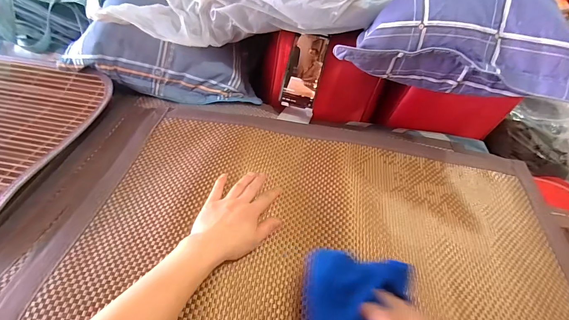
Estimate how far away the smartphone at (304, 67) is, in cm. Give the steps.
Edges: (312, 34), (294, 106)
Actual size across the line of sight: about 15.3 cm
Size in the image = sqrt((312 - 294)^2 + (106 - 34)^2) = 74 px
Focal length: about 300 px
Distance from the camera = focal length * actual size / size in the image = 300 * 15.3 / 74 = 62.0 cm
